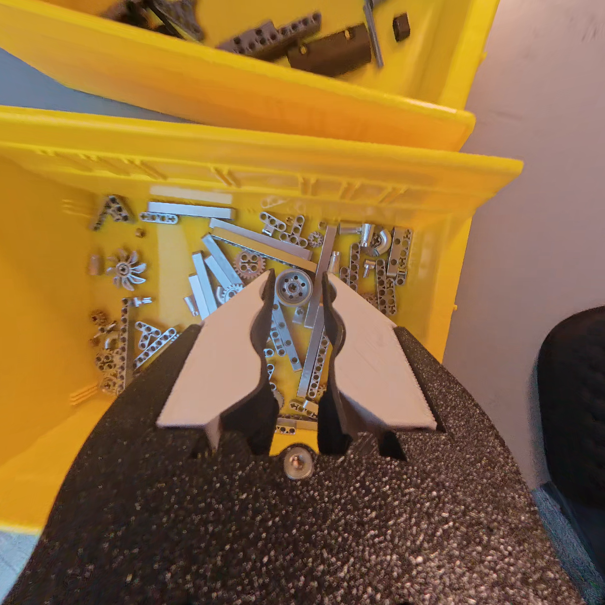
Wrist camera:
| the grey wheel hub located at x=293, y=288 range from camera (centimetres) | 20.7 |
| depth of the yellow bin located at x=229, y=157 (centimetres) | 12.2 |
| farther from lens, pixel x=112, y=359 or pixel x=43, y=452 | pixel x=112, y=359 |
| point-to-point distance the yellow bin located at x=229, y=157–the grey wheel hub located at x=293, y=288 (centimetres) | 10.6 |
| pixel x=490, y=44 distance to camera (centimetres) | 18.5 |
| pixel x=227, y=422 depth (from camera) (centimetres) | 6.5 |
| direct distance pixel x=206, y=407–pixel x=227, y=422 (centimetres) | 0.7 |
